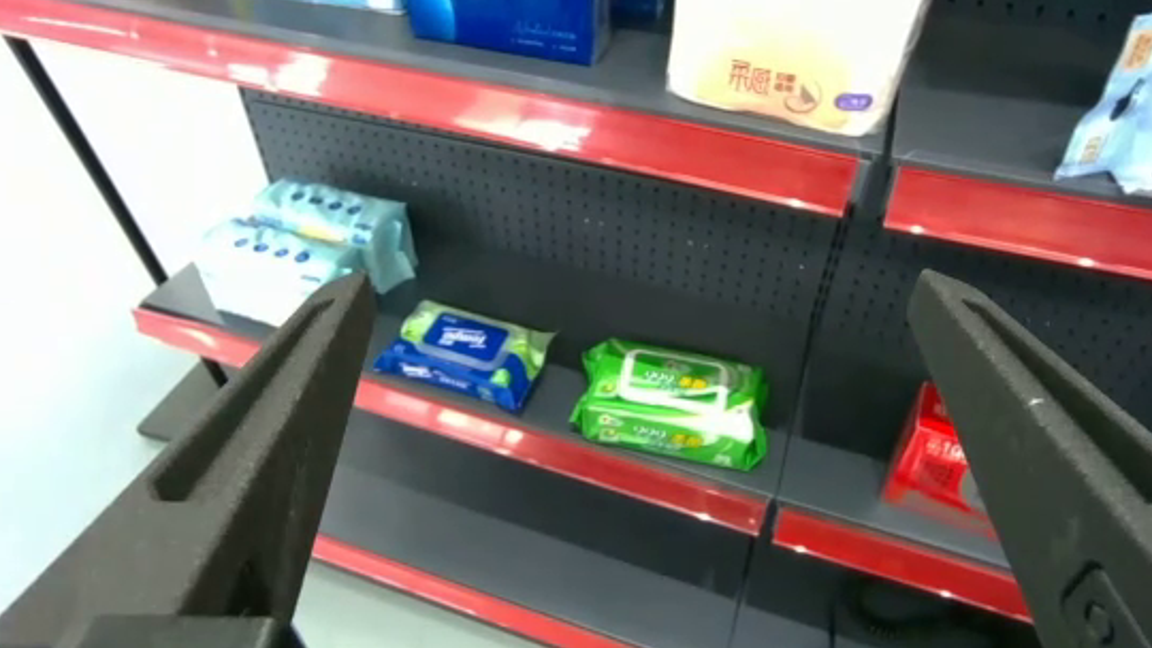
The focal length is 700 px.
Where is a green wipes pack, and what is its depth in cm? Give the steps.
Pixel: (673, 403)
Edge pixels: (589, 386), (758, 420)
Span in the image = √((758 − 589)² + (420 − 386)²) = 172 px
Real span ≈ 17.2 cm
Distance = focal length × real span ÷ span in the image = 700 × 17.2 ÷ 172 = 70.0 cm
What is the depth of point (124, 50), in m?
0.569
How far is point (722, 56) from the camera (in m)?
0.446
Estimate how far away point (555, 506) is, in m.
1.059
